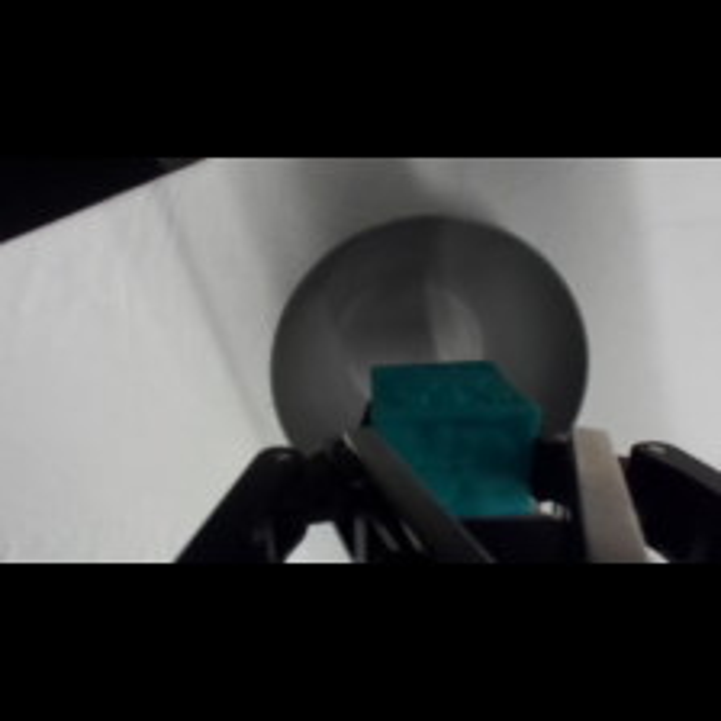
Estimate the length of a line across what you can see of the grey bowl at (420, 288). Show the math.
Real size ≈ 16.1 cm
Opposite edges: (276, 342), (581, 319)
Size in the image = √((581 − 276)² + (342 − 319)²) = 306 px
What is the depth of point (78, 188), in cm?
24.8
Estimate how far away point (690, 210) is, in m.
0.243
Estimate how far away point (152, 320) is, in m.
0.269
